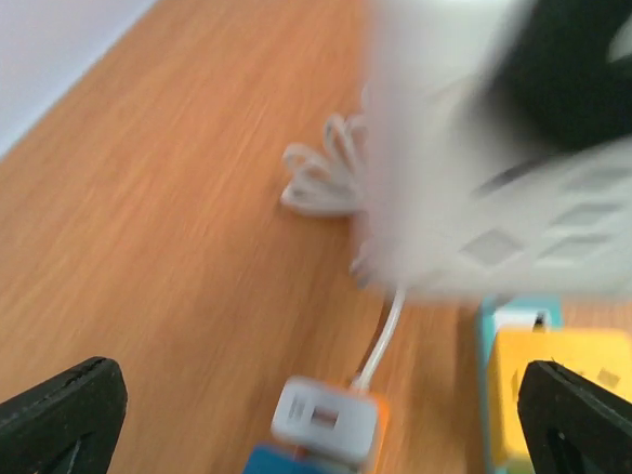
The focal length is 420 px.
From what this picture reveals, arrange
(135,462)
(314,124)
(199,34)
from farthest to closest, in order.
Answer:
(199,34)
(314,124)
(135,462)

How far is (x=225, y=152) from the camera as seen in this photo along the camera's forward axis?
459 millimetres

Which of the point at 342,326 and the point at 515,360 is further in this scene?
the point at 342,326

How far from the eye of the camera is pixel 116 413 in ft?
0.304

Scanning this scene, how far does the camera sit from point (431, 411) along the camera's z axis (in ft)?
0.908

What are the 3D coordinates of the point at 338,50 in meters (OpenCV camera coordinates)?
(0.028, -0.237, 0.533)

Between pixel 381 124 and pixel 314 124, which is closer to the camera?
pixel 381 124

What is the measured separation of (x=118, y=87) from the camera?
22.56 inches

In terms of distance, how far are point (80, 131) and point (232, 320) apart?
0.356 metres

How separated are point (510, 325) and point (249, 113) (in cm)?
36.0

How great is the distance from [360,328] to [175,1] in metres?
0.655

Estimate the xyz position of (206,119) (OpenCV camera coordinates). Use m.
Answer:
(-0.129, -0.138, 0.496)

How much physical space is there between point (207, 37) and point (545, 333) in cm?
59.3

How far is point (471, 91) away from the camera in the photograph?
0.203 feet

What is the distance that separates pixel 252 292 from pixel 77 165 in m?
0.295

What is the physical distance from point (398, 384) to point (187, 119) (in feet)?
1.261

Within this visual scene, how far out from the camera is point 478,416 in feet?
0.888

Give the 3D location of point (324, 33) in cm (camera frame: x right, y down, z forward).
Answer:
(1.1, -27.3, 56.2)

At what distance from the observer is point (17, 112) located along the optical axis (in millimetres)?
567

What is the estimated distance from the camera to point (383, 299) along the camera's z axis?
12.94 inches

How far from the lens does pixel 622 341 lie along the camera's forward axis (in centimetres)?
19.5

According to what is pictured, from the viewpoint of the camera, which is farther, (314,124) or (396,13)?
(314,124)

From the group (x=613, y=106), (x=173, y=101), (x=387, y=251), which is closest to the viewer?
(x=613, y=106)
